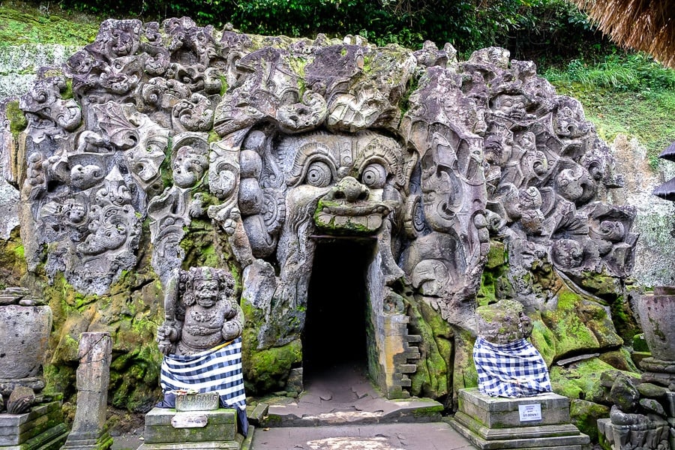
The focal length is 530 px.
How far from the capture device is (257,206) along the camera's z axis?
7.52 m

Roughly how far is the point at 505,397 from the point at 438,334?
199cm

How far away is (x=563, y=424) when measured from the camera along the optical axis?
5.64m

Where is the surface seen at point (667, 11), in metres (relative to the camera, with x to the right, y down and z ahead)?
(3.12, -2.02, 4.98)

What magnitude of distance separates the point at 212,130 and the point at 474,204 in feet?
13.4

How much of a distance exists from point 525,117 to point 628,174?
5.08 m

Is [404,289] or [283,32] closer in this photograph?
[404,289]

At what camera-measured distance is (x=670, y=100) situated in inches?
575

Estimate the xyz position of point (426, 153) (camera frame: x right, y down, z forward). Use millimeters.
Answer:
(1374, -1107, 8125)

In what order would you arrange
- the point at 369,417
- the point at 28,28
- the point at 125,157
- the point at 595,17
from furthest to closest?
the point at 28,28 > the point at 125,157 > the point at 369,417 > the point at 595,17

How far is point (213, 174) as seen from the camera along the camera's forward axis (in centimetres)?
730

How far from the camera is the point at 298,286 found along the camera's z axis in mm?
7520

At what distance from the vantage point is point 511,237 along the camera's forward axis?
333 inches

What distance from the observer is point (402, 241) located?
841 cm

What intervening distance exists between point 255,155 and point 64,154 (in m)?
2.85

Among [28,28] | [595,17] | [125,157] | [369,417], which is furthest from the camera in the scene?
[28,28]

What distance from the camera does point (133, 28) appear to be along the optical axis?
841cm

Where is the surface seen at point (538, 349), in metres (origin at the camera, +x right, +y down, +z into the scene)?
(2.89, 1.79, 7.58)

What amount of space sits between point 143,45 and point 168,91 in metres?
0.96

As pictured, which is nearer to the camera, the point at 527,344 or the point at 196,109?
the point at 527,344

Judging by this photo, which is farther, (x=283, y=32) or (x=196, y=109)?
(x=283, y=32)

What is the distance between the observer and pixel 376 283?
7.73 metres

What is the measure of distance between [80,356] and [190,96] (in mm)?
4347
